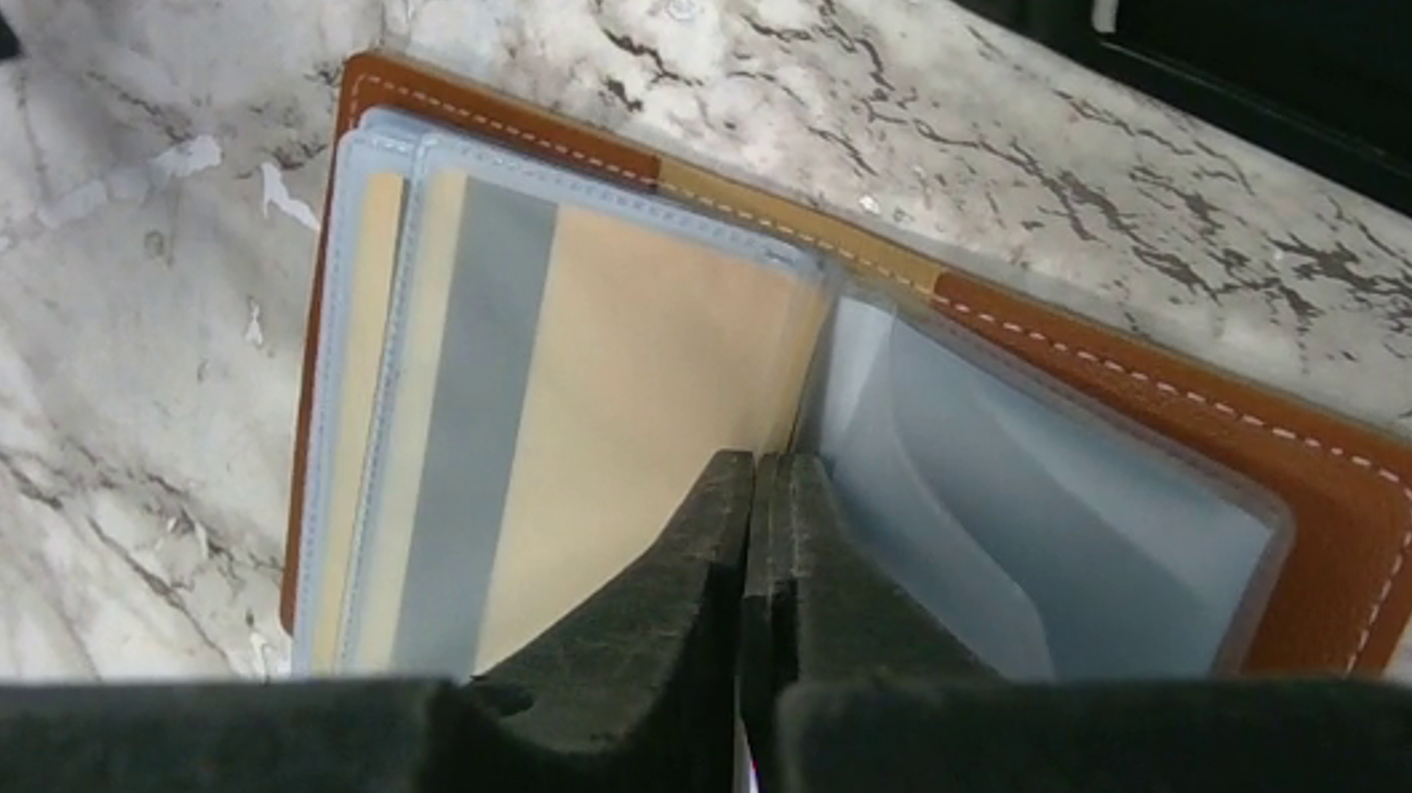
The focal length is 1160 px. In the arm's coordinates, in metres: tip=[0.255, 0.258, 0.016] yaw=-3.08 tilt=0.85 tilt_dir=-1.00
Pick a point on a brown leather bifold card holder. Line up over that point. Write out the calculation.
Brown leather bifold card holder: at (633, 375)
Spot straight below the gripper: (794, 460)
Gap right in the picture ≈ -0.019 m
Gap up in the picture ≈ 0.012 m
Picture right, in the arm's axes = (cos(yaw), sin(yaw)) = (cos(-3.08), sin(-3.08)) = (-0.998, -0.062)
Picture up, in the arm's axes = (-sin(yaw), cos(yaw)) = (0.062, -0.998)
Move = gap right * picture right + gap up * picture up = -0.019 * (-0.998, -0.062) + 0.012 * (0.062, -0.998) = (0.020, -0.011) m
Goal = tip + move = (0.255, 0.258) + (0.020, -0.011) = (0.275, 0.247) m
Length of the move = sqrt(0.020^2 + (-0.011)^2) = 0.023 m
Lined up before moving (within 0.02 m)? 0.023 >= 0.02, so no
